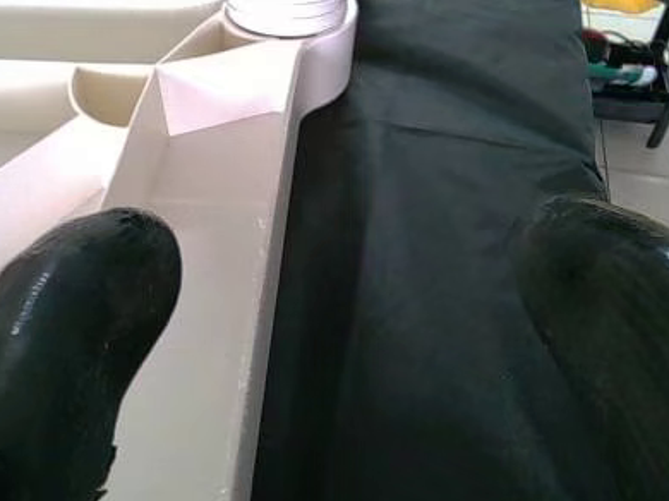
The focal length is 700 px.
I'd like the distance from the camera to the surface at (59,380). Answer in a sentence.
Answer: The depth is 63 mm.
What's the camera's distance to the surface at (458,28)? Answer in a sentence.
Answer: That's 358 mm.
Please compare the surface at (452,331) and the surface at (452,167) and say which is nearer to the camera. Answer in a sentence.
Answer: It's the surface at (452,331).
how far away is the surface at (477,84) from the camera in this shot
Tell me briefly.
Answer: 323 mm or so.
